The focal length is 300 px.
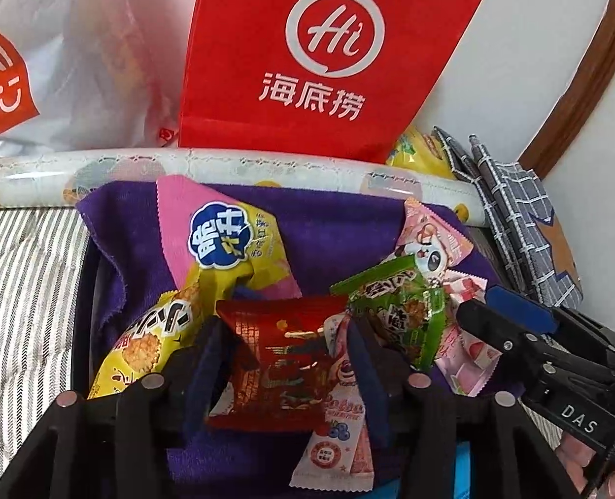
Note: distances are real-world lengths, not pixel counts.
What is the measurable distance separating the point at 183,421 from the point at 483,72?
1.784 feet

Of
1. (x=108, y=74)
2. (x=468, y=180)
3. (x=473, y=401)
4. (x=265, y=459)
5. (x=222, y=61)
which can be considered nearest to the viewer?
(x=473, y=401)

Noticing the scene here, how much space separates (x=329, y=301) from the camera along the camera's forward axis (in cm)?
12.1

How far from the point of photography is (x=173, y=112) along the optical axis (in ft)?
0.95

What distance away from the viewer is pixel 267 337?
112mm

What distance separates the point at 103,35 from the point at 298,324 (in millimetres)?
233

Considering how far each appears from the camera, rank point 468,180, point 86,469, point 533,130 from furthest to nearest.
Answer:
point 533,130 → point 468,180 → point 86,469

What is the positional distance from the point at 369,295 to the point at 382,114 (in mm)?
181

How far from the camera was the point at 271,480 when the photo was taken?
11.9 cm

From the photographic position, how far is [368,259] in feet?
0.82

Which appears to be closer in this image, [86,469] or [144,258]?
[86,469]

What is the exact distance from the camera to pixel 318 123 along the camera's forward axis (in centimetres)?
26.5

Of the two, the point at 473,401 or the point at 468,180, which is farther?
the point at 468,180

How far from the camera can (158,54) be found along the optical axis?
0.25m

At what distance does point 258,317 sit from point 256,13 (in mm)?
212

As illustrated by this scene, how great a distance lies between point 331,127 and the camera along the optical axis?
0.27m

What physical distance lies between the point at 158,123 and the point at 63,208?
5.10 inches

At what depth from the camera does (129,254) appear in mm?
169

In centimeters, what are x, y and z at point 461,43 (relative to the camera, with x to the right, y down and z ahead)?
(22.7, -29.2, 31.7)

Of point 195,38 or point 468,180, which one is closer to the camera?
point 195,38

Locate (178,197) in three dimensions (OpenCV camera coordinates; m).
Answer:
(-0.073, -0.030, 0.159)

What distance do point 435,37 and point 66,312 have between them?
1.179 ft

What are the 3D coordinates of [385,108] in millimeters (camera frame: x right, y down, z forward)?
(78, -136, 264)
